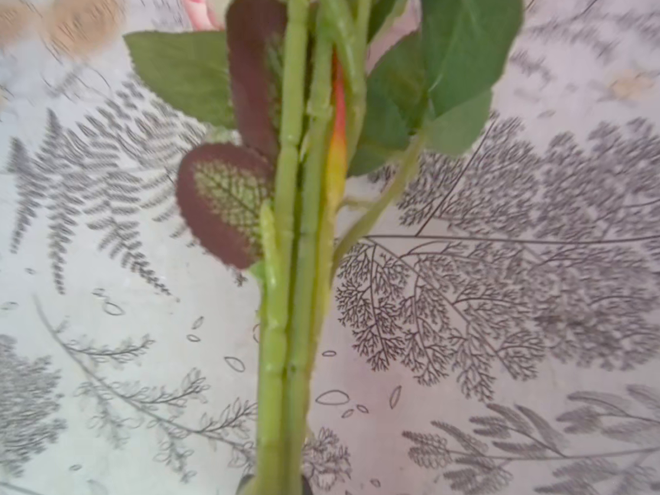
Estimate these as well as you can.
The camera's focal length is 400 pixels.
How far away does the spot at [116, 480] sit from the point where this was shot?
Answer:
Estimated at 12.7 cm.
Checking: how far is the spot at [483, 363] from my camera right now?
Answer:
Its depth is about 14.3 cm.
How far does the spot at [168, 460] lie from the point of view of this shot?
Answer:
It's roughly 13.0 cm from the lens.
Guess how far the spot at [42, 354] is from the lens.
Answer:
Looks like 13.8 cm.
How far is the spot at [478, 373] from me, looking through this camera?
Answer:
It's roughly 14.2 cm from the lens.
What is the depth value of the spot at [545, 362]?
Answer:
That's 14.4 cm.
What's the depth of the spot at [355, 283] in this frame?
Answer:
I'd say 14.9 cm.
